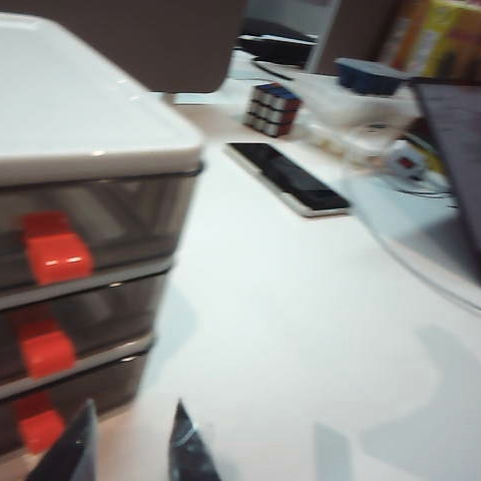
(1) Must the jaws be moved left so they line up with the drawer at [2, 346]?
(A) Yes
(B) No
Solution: (A) Yes
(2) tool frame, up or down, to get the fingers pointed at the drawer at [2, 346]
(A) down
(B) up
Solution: (A) down
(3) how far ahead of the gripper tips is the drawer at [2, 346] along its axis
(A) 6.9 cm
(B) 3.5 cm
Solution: (A) 6.9 cm
